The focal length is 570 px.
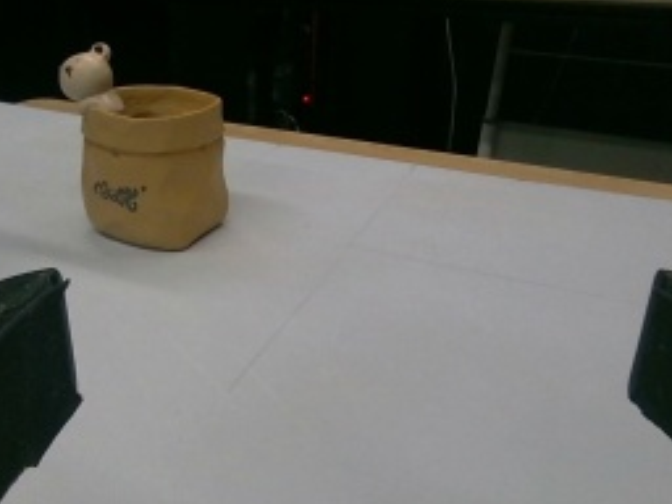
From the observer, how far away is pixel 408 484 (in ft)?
0.61

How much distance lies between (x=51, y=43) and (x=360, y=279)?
58.17 inches

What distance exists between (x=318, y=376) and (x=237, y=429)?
4.2 centimetres

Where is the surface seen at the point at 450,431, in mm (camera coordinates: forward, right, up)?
(207, 41, -65)

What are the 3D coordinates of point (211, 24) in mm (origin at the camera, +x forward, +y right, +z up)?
(1518, -333, 603)

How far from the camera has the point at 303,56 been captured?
6.763 ft

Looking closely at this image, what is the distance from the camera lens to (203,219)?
0.32m

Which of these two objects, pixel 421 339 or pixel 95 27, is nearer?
pixel 421 339

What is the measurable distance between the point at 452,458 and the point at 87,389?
0.14 m

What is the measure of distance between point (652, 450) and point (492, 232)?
0.567 feet

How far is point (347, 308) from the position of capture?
0.905 ft

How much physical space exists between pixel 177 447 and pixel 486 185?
307 mm

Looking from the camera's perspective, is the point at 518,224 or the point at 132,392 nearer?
the point at 132,392

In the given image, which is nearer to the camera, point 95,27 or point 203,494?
point 203,494

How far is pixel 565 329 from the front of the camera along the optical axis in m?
0.27

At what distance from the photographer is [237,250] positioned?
1.064 feet

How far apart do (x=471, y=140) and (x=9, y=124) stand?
4.691 feet

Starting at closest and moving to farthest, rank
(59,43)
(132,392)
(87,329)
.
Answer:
1. (132,392)
2. (87,329)
3. (59,43)

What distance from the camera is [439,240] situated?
1.125 feet

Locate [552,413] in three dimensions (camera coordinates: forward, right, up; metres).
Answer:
(0.218, 0.082, -0.061)

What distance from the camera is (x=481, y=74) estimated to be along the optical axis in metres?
1.67

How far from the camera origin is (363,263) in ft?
1.03

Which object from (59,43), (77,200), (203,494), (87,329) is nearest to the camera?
(203,494)
